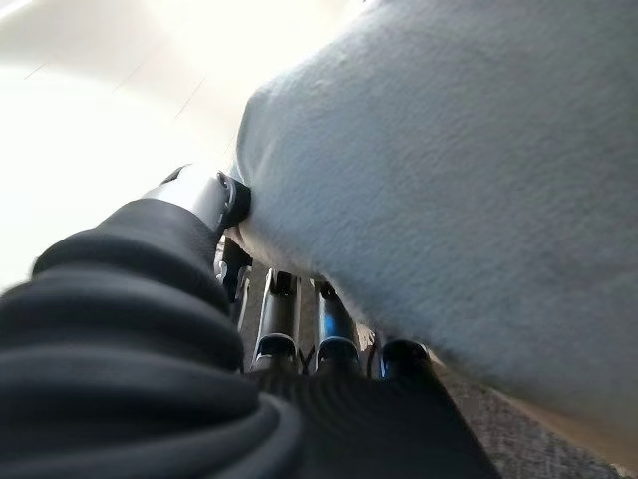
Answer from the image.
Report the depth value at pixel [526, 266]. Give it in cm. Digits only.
5.6
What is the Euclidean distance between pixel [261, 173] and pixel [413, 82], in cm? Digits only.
4.5
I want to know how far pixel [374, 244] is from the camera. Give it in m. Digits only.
0.069
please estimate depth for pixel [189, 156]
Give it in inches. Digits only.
78.4
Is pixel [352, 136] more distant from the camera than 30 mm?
Yes.
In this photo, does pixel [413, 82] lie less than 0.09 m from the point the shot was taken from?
Yes.
